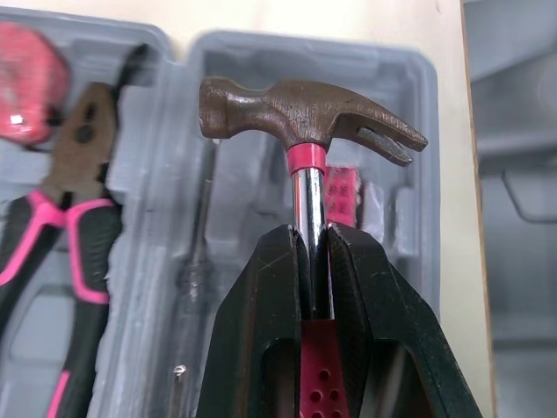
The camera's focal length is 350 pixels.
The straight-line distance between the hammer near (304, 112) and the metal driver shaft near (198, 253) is 0.077 metres.
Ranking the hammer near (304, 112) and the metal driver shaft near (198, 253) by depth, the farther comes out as the metal driver shaft.
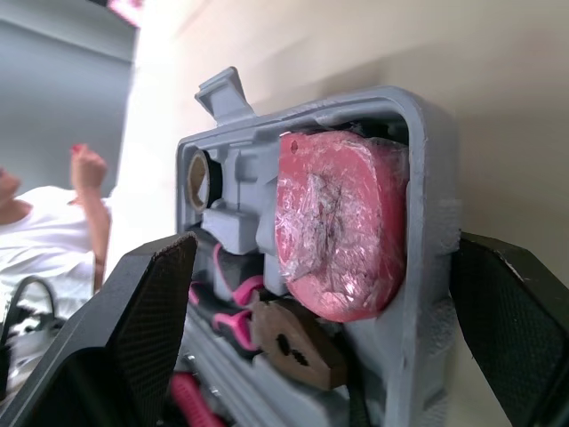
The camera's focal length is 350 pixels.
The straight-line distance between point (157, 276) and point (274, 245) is 0.071 metres.
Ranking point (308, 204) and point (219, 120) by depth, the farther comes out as point (219, 120).
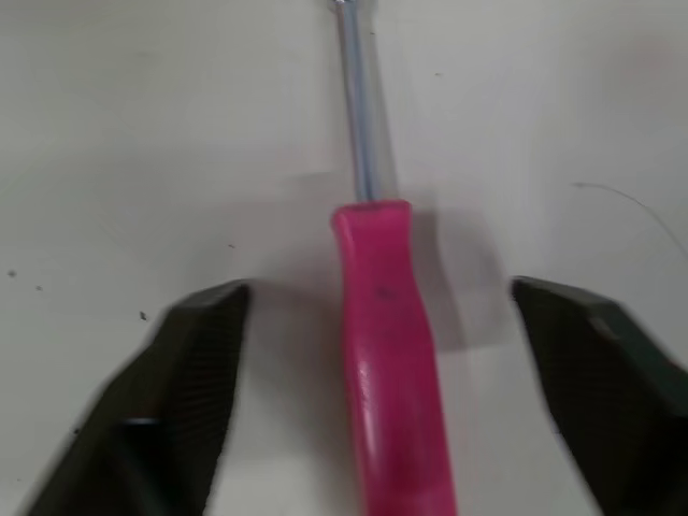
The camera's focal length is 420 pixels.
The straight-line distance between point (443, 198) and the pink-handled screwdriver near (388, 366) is 0.046 metres.
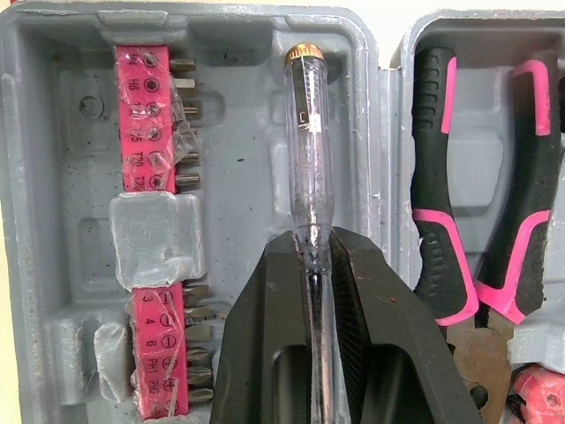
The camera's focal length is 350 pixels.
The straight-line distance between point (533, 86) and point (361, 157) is 0.070 metres.
